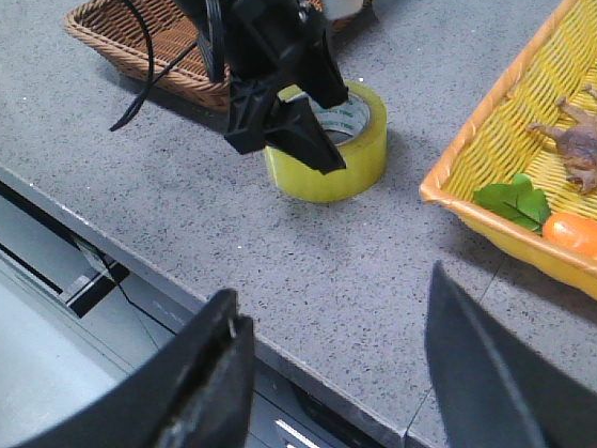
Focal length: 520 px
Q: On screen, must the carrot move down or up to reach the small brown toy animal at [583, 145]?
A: up
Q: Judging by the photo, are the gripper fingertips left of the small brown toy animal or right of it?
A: left
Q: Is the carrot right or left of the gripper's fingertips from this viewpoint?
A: right
